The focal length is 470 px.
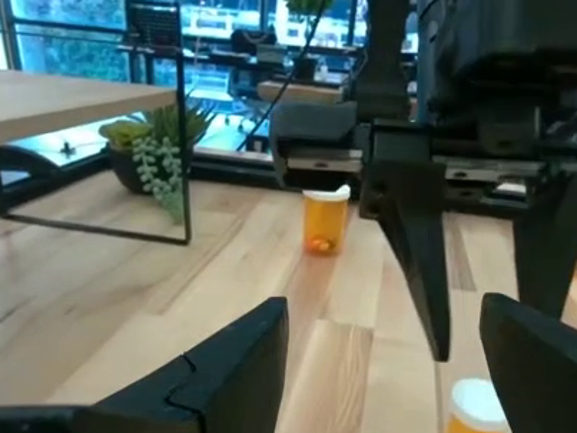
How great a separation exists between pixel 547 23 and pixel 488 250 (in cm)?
39.4

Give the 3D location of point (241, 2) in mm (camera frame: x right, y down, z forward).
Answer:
(-335, -1570, 3514)

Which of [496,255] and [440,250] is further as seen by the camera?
[496,255]

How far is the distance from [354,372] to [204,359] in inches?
9.53

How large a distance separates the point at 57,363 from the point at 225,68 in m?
3.59

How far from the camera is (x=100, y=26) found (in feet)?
12.59

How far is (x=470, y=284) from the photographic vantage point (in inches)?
16.28

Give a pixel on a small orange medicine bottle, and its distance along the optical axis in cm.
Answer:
(471,432), 18.4 cm

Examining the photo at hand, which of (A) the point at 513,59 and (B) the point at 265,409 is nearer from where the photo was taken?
(B) the point at 265,409

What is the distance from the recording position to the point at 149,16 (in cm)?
370.9

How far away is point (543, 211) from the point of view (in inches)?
7.32

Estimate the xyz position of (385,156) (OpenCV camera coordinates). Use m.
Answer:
(0.037, -0.022, 0.173)

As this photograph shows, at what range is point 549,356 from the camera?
72 millimetres

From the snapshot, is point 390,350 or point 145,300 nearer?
point 390,350

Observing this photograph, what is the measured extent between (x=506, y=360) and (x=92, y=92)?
35.9 cm

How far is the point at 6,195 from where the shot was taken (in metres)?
0.53

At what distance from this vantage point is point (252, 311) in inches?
3.84

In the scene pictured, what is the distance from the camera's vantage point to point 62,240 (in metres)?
0.46
